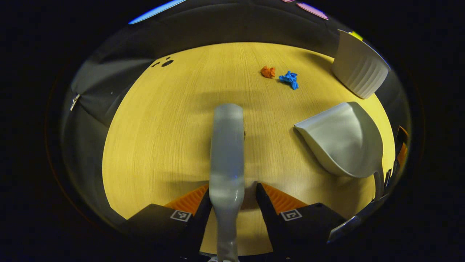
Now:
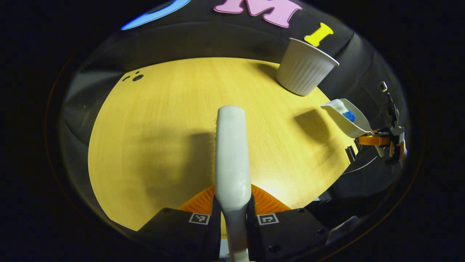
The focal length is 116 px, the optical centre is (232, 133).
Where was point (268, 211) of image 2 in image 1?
on the gripper
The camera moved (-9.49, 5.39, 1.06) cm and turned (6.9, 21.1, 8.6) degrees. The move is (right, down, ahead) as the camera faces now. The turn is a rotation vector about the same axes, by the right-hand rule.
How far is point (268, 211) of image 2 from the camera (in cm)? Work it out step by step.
Match in image 1: it moves with the camera, so can't triangulate
Depth by eye ~ 7.5 cm
